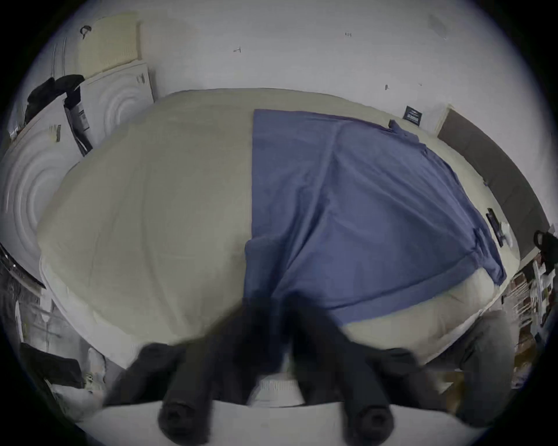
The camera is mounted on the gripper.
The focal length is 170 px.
closer to viewer the point at (x=284, y=169) vs the point at (x=248, y=116) - The point at (x=284, y=169)
closer to viewer the point at (x=154, y=158) vs the point at (x=239, y=88) - The point at (x=154, y=158)
closer to viewer the point at (x=404, y=134) vs the point at (x=192, y=176) - The point at (x=192, y=176)
lens-to-point at (x=206, y=109) distance - 40.3 centimeters
direct distance the point at (x=248, y=116)–the point at (x=192, y=176) - 25.3 centimeters
Distance (the point at (x=284, y=169), the point at (x=154, y=158)) - 24.8 centimeters
